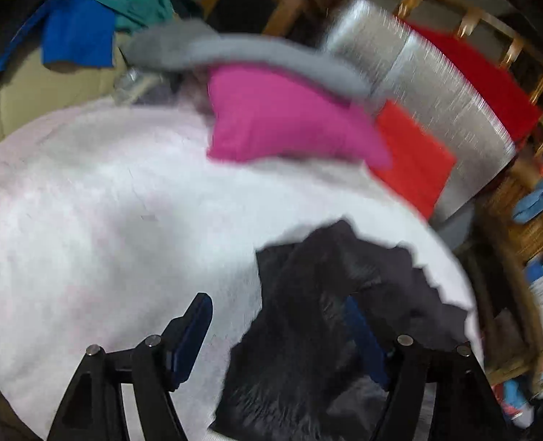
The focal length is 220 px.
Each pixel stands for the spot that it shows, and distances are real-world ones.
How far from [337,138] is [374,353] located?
1.179 ft

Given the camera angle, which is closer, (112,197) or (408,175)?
(112,197)

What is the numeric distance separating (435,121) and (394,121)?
21.8 centimetres

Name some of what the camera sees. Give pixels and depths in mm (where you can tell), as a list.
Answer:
- dark garment (313, 334)
- red cloth (487, 83)
- pink folded cloth (284, 119): 316 mm

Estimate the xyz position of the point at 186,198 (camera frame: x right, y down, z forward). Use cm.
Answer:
(-10.2, -2.7, 25.4)

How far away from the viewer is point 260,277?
0.23m

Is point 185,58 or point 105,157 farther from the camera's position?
point 185,58

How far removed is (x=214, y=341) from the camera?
16.6cm

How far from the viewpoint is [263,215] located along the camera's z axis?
0.29 m

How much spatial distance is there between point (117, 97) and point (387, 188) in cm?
79.0

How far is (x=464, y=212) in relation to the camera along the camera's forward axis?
2.689 feet

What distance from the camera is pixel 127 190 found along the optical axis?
22.5 cm

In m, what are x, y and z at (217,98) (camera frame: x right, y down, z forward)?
(-0.092, -0.208, 0.328)

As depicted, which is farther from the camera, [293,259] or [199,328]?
[293,259]

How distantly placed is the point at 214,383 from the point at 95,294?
0.424 ft

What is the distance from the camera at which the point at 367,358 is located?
0.07 metres

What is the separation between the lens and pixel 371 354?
0.07 m

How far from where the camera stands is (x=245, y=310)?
19.9cm
